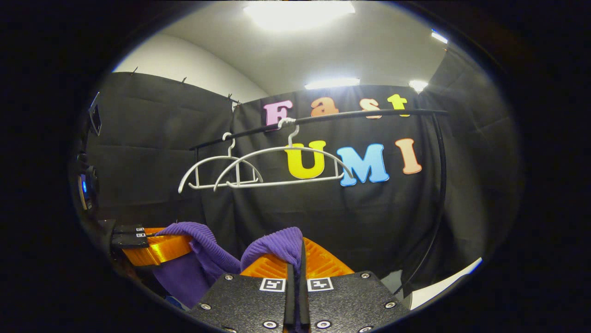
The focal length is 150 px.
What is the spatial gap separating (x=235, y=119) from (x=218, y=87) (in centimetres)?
69.9

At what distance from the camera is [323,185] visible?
1.024 metres

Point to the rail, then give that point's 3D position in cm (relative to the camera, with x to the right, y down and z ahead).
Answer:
[346,114], at (13.2, -16.3, 34.4)

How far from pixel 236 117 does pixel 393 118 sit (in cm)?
145.3

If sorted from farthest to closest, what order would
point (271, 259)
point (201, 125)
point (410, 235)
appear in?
1. point (201, 125)
2. point (410, 235)
3. point (271, 259)

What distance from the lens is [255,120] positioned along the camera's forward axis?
1.282 m

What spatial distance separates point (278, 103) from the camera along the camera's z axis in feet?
4.098

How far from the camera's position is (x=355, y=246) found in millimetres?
863

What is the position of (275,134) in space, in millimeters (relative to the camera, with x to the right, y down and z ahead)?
(-179, -348, 1238)

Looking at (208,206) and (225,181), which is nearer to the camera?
(208,206)

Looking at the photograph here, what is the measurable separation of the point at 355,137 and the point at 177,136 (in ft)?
4.386

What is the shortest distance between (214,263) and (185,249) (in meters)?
0.042

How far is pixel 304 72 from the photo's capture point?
2.122 m

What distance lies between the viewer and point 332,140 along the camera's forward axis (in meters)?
1.097

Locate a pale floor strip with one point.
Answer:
[443,287]

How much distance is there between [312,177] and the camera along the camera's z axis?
1089 mm

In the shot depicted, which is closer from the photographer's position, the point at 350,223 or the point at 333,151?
the point at 350,223

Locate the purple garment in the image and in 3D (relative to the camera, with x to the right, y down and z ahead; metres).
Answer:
(272, 245), at (-0.020, 0.072, 0.109)

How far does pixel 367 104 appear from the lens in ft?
3.458

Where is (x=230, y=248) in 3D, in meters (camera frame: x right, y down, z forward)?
(-0.524, 0.708, 0.942)
